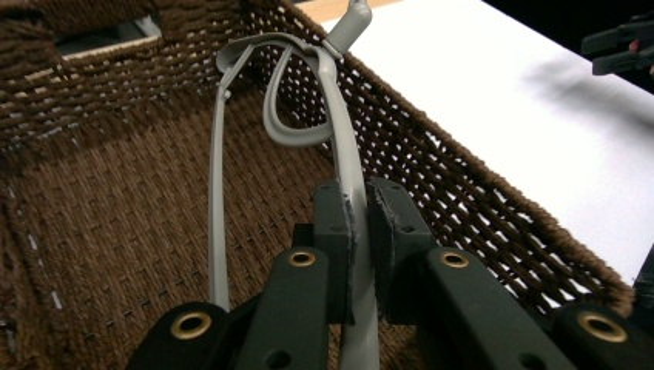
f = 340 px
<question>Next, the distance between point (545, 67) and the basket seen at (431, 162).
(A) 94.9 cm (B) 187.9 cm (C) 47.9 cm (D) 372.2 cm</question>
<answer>C</answer>
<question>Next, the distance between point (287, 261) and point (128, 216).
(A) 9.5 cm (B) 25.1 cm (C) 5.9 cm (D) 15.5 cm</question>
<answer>B</answer>
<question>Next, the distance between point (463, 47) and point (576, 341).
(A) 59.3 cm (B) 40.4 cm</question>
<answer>A</answer>
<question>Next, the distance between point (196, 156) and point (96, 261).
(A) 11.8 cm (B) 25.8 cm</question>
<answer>A</answer>
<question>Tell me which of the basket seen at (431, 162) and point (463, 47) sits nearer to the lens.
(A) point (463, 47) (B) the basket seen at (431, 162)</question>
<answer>B</answer>
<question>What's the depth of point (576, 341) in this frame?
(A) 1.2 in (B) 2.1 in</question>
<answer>B</answer>
